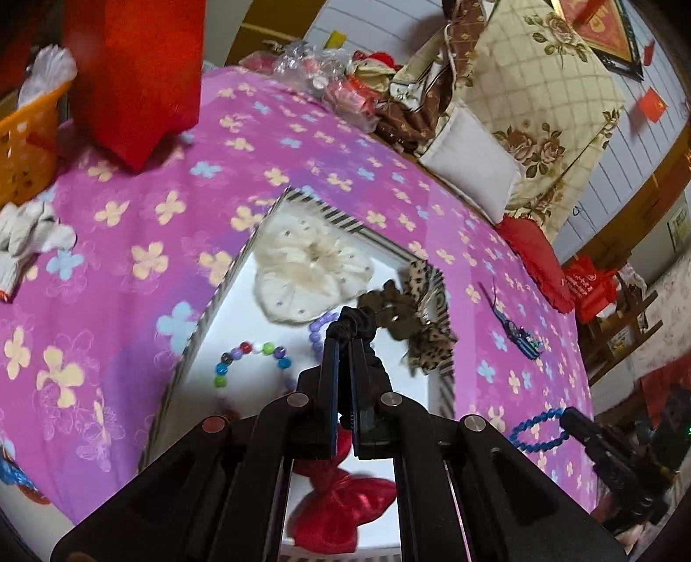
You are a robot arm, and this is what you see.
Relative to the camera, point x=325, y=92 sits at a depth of 72 cm.
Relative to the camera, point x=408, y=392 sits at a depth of 25 cm.
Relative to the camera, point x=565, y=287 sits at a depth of 73 cm.
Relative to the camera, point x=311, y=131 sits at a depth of 50 cm.
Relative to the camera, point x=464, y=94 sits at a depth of 81 cm.
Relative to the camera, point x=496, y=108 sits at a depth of 80 cm.
